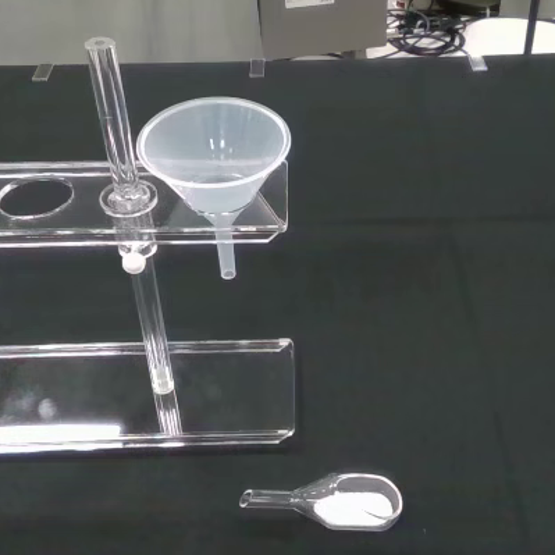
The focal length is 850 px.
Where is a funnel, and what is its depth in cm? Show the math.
Position in the image: (213, 160)
Edge pixels: (185, 203), (288, 129)
Apparent size = sqrt((288 - 185)^2 + (203 - 129)^2) = 127 px
True size: about 7.6 cm
Distance from the camera = focal length * true size / apparent size = 850 * 7.6 / 127 = 50.9 cm
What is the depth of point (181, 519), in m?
0.57
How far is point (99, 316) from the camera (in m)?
0.71
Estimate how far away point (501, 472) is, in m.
0.59
